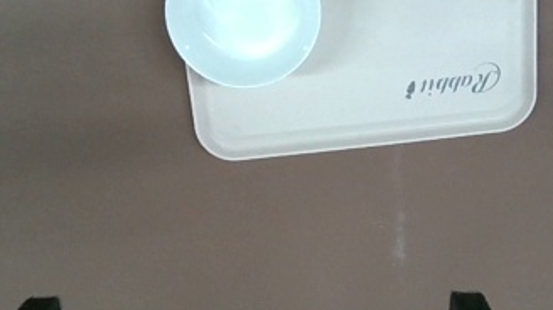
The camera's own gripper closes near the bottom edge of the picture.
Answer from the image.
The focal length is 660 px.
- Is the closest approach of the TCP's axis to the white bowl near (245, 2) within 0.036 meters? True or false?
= False
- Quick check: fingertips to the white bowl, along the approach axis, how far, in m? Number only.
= 0.382
